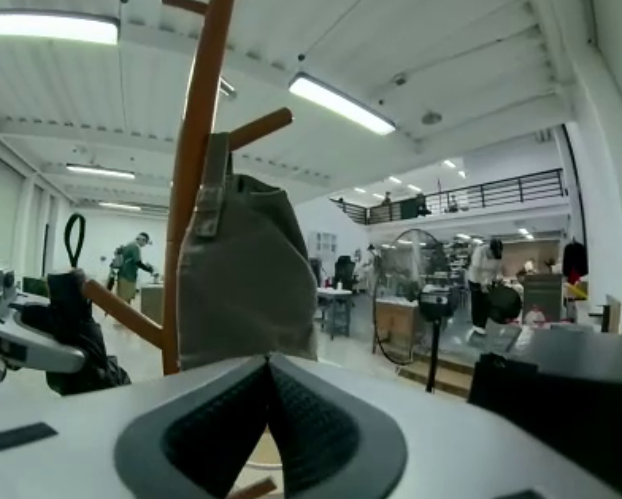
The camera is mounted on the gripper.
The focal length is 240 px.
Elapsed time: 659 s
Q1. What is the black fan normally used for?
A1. Moving air to cool people

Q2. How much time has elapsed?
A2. 659 seconds

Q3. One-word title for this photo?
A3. Workshop

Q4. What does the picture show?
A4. A gripper faces a grey-brown bag hanging on a wooden rack in a large white room with people, a fan and a railed upper level.

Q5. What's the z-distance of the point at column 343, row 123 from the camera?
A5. 2.76m

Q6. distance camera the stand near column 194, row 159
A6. 0.19m

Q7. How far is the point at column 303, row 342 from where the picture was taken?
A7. 0.16m

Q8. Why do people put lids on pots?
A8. A lid keeps heat and steam in, so food cooks faster.

